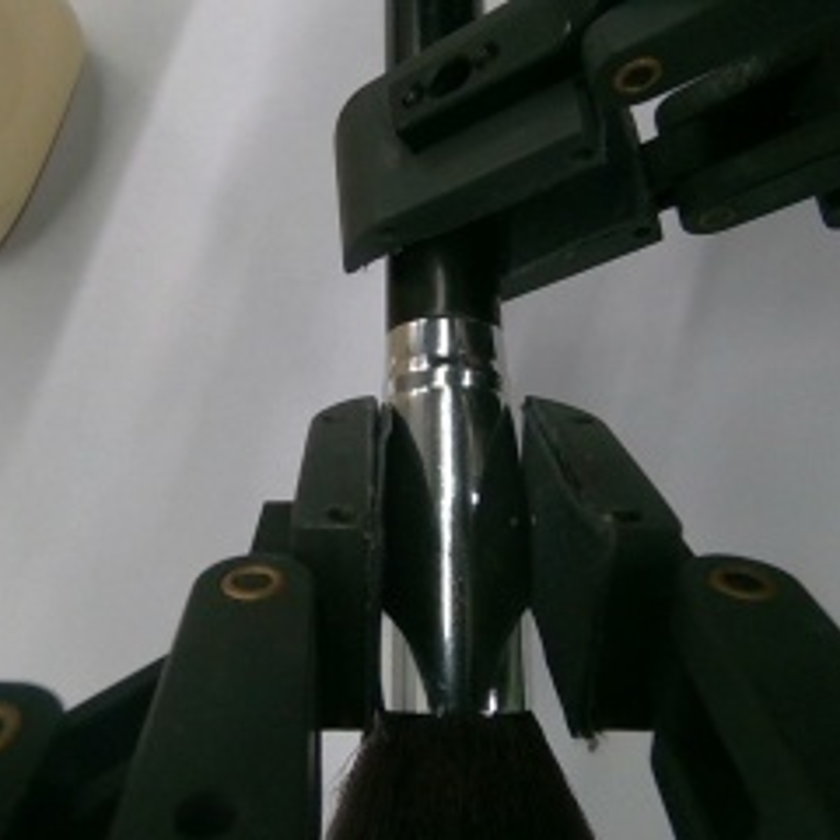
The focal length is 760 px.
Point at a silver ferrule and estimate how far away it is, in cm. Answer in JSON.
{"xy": [456, 495], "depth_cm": 8.5}
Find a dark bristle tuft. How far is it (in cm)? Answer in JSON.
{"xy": [456, 778], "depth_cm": 7.7}
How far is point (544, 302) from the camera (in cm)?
18.7
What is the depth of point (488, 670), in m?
0.082
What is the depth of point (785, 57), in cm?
10.3
